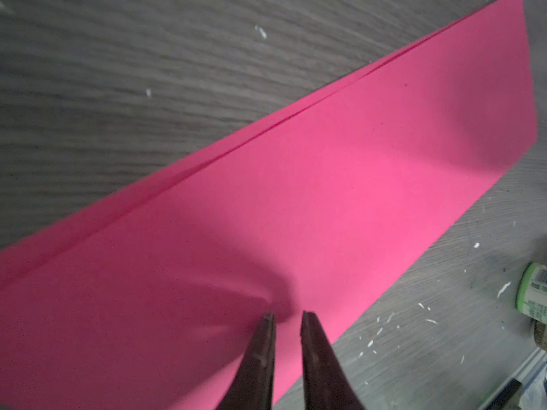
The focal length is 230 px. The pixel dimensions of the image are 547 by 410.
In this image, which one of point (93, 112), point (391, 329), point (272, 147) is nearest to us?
point (93, 112)

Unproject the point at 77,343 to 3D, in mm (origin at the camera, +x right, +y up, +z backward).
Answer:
(-52, -35, -65)

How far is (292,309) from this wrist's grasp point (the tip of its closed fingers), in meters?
0.007

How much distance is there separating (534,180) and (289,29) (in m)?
0.31

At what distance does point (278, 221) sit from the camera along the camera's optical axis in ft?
0.28

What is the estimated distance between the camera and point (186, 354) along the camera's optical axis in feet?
0.26

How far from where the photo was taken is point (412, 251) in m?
0.14

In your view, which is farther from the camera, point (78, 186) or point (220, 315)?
point (220, 315)

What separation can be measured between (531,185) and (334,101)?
0.28 m

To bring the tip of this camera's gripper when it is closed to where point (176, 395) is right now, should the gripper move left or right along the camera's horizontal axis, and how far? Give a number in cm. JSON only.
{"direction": "left", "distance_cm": 3.7}

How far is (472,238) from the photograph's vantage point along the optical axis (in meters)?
0.18

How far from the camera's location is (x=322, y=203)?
0.309ft

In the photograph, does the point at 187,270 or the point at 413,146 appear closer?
the point at 187,270

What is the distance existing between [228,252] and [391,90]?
0.315 feet

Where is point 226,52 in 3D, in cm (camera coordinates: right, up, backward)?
(-1.4, 4.4, -7.0)

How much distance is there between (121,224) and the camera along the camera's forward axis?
64 mm

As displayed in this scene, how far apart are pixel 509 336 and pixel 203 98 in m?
0.44

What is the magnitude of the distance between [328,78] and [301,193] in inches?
1.69

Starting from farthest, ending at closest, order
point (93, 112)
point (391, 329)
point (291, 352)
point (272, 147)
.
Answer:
point (391, 329) > point (291, 352) > point (272, 147) > point (93, 112)

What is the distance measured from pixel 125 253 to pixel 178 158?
0.095ft

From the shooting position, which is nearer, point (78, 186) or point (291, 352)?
point (78, 186)

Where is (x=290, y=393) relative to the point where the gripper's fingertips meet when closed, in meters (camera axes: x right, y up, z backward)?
(0.004, -0.037, -0.016)

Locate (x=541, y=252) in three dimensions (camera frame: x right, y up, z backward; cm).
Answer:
(36.5, -6.1, -29.6)

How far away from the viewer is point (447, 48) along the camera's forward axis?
114mm

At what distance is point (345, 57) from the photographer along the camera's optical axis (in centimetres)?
8.9

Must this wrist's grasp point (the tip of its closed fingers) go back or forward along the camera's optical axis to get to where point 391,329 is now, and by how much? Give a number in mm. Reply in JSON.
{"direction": "forward", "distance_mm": 50}

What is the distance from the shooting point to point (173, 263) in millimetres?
72
